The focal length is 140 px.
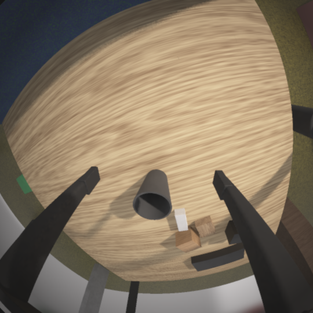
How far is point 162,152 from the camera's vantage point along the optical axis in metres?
0.289

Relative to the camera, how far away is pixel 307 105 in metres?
0.747

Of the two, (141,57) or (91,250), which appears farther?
(91,250)

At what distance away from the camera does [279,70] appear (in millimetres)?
184

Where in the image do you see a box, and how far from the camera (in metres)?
[219, 257], 0.397 metres

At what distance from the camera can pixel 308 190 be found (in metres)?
1.118

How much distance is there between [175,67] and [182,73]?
17 mm

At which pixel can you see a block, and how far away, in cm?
(181, 219), 32.8 cm

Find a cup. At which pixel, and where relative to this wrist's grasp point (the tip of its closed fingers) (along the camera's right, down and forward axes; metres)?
[152,201], offset (-0.008, 0.075, 0.157)

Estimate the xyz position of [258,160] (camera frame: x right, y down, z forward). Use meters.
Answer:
(0.244, 0.009, 0.273)

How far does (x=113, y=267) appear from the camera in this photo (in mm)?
571

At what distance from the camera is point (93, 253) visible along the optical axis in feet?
1.701

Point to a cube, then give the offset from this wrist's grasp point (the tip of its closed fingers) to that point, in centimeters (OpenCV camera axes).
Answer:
(231,233), offset (21.5, 20.7, 19.7)

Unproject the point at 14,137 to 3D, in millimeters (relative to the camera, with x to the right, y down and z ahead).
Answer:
(-515, -66, 317)

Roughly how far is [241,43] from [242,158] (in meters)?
0.259

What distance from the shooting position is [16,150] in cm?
33.6

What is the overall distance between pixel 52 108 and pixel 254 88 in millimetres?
461

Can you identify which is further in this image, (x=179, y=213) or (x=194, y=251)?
(x=194, y=251)

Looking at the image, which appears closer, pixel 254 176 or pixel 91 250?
pixel 254 176

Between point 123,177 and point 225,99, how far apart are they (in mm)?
279

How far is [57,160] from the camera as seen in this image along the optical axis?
32.6 cm
